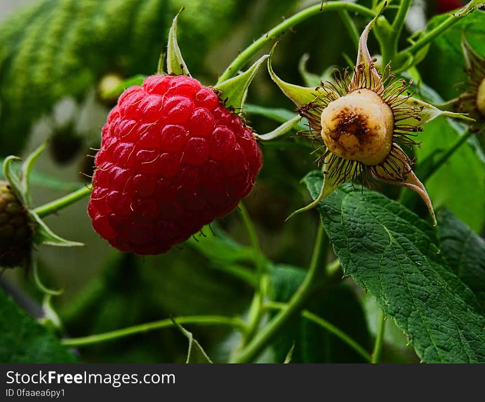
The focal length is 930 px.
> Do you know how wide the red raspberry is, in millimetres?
18 mm.
